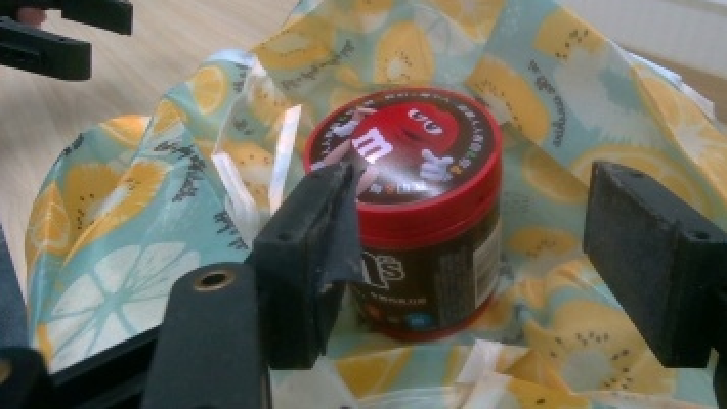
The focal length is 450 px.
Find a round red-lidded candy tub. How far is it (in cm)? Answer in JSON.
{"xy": [414, 205], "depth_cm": 12.4}
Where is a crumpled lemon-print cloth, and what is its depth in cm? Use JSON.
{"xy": [152, 225], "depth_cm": 13.8}
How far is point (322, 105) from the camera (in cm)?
24.4
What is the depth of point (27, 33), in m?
0.230
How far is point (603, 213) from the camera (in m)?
0.096
